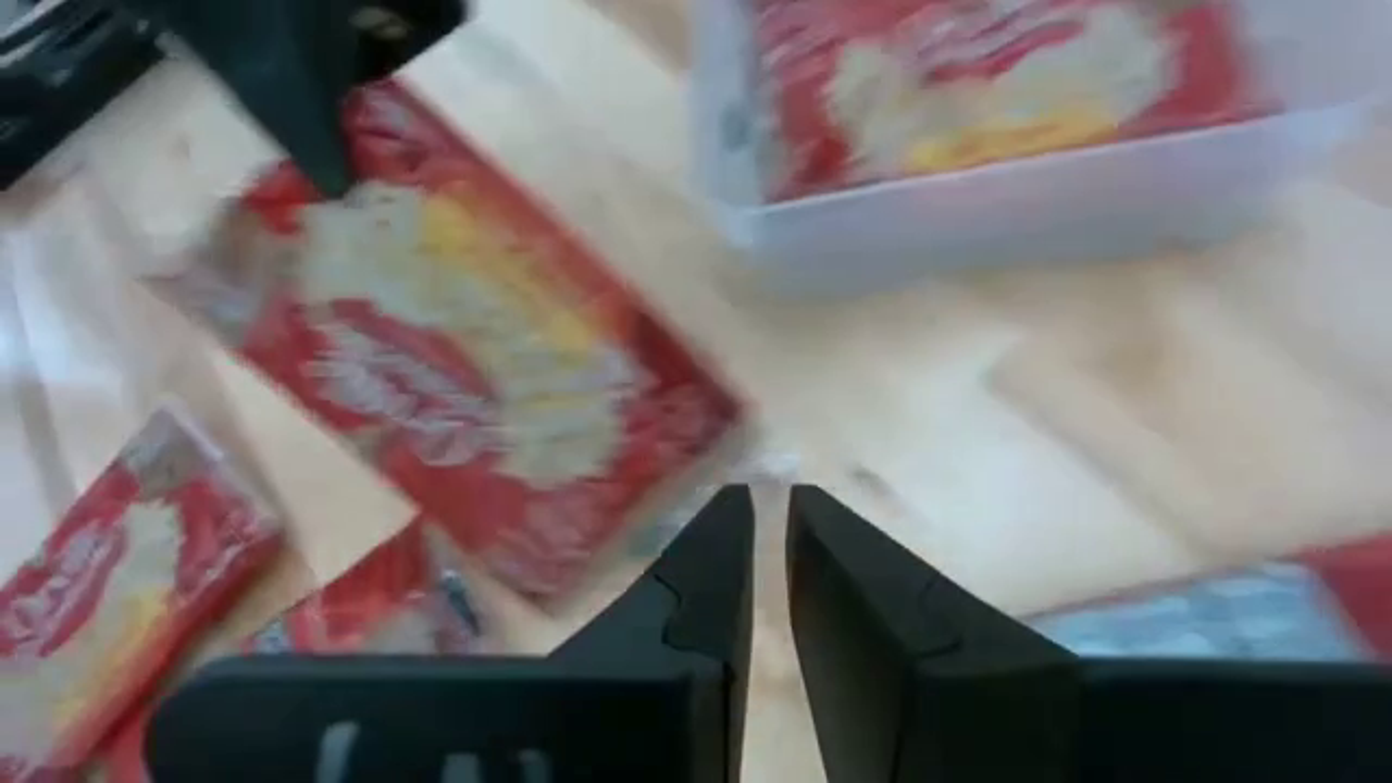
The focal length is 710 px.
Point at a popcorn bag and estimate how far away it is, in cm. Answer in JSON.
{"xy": [921, 85], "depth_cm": 24.1}
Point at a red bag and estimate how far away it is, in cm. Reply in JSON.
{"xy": [166, 533], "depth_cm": 29.6}
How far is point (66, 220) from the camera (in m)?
0.430
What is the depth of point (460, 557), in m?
0.267
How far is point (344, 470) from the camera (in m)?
0.300
